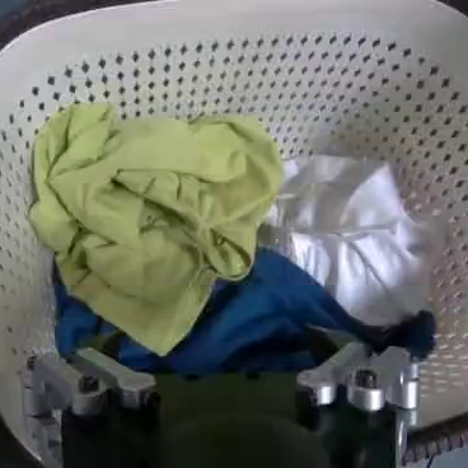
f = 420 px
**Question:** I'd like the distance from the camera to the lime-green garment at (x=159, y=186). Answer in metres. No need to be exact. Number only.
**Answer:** 0.31

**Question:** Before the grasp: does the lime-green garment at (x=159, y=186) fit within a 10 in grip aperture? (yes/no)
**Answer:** Yes.

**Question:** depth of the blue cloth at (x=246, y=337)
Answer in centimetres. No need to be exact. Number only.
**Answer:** 33

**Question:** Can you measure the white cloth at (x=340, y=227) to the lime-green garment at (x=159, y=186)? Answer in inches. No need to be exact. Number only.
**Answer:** 6

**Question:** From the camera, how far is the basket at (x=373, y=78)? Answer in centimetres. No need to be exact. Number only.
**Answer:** 35

